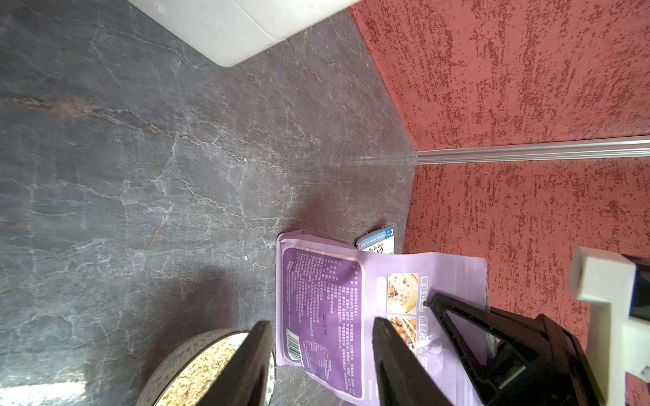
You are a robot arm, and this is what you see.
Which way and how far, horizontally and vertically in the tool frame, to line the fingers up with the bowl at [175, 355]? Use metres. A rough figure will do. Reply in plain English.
Aligning the claw with the bowl at [175, 355] in the gripper's own frame takes 0.11 m left and 0.09 m down.
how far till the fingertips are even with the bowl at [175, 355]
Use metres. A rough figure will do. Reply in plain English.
The remaining forward travel before the fingers are even with the bowl at [175, 355] is 0.04 m.
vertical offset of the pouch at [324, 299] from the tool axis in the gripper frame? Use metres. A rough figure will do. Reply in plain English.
For the arm to point straight at the pouch at [324, 299], its up/down shift in the gripper's own frame is 0.11 m down.
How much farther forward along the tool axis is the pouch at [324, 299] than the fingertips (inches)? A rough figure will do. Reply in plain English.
Measured along the approach axis, the fingertips are short of the pouch at [324, 299] by 5 in.
